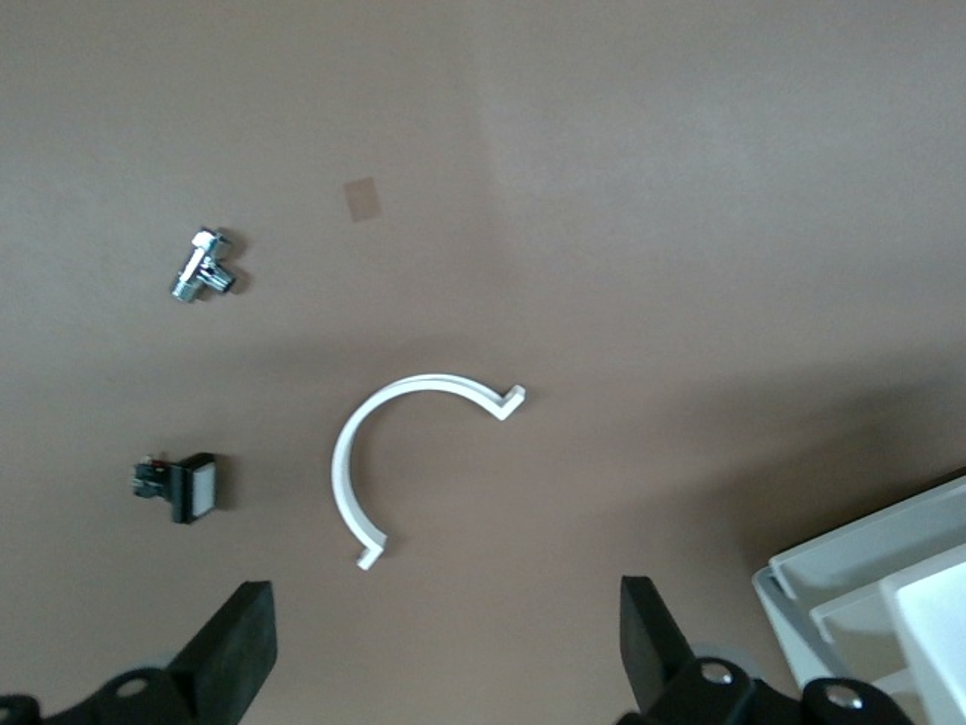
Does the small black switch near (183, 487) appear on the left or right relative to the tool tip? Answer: left
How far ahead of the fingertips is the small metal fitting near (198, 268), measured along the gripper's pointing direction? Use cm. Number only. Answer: 28.6
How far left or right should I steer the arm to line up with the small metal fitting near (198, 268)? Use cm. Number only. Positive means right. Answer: -20.9
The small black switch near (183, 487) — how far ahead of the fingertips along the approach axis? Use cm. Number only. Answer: 28.6
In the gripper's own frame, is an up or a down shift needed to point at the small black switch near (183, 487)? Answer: down
